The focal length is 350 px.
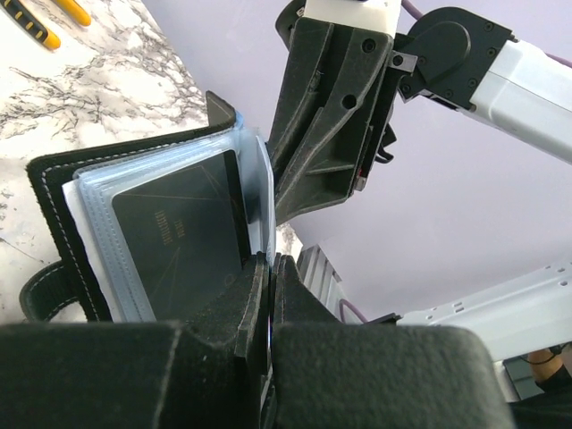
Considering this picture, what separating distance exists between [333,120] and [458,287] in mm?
577

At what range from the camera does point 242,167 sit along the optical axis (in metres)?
0.167

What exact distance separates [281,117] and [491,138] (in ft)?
1.526

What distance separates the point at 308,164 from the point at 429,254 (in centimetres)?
51.4

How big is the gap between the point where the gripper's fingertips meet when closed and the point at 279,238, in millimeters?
420

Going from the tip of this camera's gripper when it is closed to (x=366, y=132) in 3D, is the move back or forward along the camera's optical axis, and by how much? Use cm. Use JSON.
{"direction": "forward", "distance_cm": 6.8}

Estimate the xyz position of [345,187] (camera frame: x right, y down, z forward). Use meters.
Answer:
(0.036, -0.020, 0.225)

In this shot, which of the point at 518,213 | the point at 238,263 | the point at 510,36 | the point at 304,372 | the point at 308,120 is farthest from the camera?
the point at 518,213

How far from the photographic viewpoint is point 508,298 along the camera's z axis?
0.318 metres

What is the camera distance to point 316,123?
0.187 metres

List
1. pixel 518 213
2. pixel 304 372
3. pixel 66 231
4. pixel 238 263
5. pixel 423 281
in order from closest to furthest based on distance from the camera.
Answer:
pixel 304 372
pixel 66 231
pixel 238 263
pixel 518 213
pixel 423 281

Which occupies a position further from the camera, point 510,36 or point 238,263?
point 510,36

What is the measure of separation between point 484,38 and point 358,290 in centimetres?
53.1

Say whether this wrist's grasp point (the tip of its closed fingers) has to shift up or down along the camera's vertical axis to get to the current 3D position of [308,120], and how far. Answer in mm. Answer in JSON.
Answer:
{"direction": "up", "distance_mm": 75}

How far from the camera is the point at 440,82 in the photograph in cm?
25.8

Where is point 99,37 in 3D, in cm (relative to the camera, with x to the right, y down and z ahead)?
(-21.5, -20.6, 39.4)

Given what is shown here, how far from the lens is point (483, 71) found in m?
0.250

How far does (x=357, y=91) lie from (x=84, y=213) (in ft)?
0.465

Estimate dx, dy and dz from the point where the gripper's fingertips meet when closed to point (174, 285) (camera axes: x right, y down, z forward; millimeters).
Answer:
(-43, 10, 4)

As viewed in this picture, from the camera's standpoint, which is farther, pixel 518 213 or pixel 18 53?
pixel 518 213

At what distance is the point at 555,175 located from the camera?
532mm

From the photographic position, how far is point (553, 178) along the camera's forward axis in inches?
21.01

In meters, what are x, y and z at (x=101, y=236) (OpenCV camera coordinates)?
(-0.067, 0.006, 0.123)

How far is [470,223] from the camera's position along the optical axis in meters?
0.594

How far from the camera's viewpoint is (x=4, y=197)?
23.3 centimetres

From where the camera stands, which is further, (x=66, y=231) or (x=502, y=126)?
(x=502, y=126)
